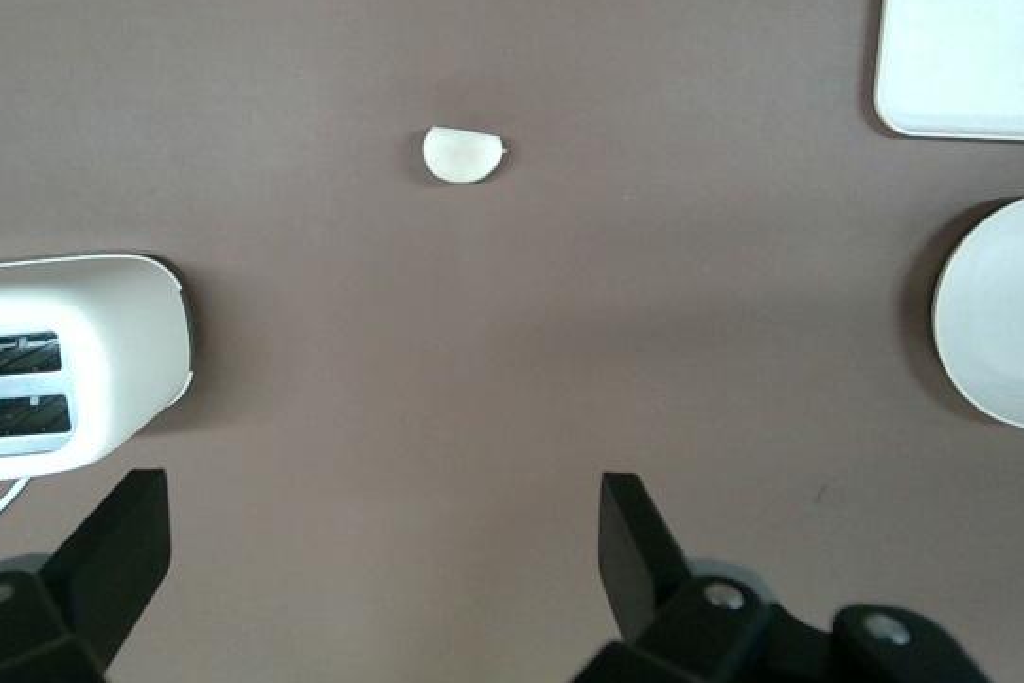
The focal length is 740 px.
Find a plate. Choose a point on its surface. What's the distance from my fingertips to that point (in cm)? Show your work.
Where the fingertips would meet: pixel (383, 516), depth ≈ 16.4 cm
Plate: pixel (981, 305), depth ≈ 61.6 cm
Ahead = object depth - fingertip depth = 61.6 - 16.4 = 45.2 cm
Right of the fingertips ≈ 47.8 cm
Down from the fingertips ≈ -0.6 cm
Total distance = √(ahead² + right² + down²) = √(45.2² + 47.8² + (-0.6)²) = 65.8 cm
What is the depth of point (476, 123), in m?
0.610
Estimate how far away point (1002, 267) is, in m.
0.613
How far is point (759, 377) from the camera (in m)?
0.630
